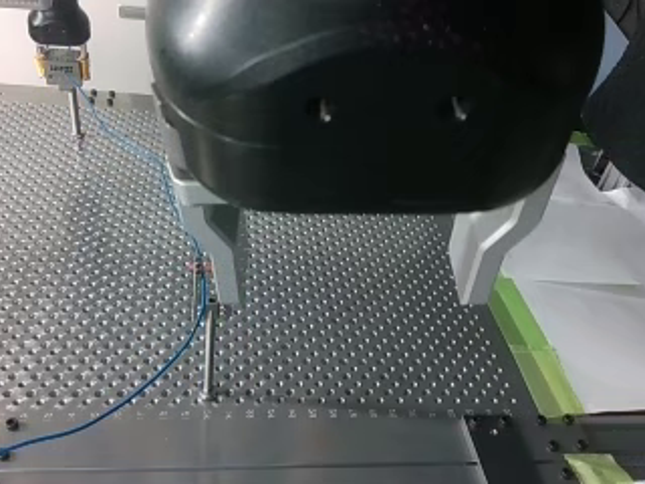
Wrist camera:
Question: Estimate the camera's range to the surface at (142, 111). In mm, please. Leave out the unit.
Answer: 1005

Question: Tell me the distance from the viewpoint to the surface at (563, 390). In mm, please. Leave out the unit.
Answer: 653

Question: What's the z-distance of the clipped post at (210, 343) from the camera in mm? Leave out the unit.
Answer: 536

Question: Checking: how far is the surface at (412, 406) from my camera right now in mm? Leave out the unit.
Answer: 607

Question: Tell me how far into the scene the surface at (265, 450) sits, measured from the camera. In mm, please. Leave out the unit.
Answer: 542

